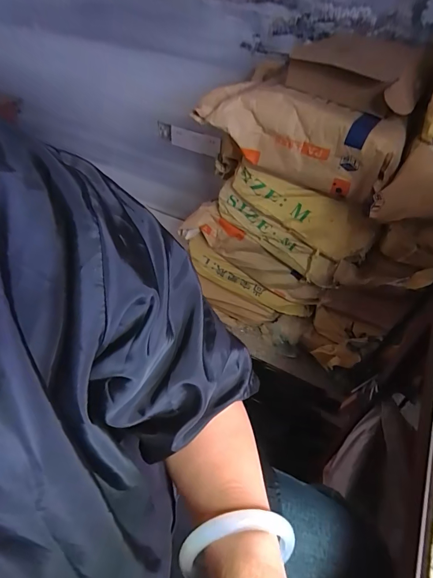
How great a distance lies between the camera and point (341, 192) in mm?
924

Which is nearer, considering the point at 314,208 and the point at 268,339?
the point at 314,208

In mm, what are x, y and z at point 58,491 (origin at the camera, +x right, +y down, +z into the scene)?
(-82, 105, 182)

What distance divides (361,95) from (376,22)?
1.555 ft

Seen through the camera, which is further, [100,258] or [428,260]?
[428,260]

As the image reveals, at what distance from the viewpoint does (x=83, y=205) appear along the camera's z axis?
17.1cm

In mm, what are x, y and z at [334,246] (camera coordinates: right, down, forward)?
(341, -122, 1021)

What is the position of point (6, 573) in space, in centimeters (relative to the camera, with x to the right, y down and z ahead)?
(-10.8, 14.6, 18.1)

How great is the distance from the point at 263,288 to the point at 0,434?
4.001ft

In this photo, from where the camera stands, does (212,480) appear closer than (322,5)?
Yes

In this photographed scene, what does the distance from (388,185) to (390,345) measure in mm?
404

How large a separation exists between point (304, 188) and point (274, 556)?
933 mm

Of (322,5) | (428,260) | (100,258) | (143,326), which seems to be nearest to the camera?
(100,258)

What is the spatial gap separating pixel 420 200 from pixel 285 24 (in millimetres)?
896

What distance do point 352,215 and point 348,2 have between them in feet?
2.565

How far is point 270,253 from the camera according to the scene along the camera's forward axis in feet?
4.000

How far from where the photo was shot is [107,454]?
223mm

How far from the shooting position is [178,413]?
10.24 inches

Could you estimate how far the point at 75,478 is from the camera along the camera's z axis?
7.29 inches

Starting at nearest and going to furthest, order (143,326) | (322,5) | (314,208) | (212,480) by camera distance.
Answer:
(143,326) < (212,480) < (314,208) < (322,5)

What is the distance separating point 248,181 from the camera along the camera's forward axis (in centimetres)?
106.6

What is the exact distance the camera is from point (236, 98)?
91.8cm

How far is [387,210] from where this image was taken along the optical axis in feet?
2.649
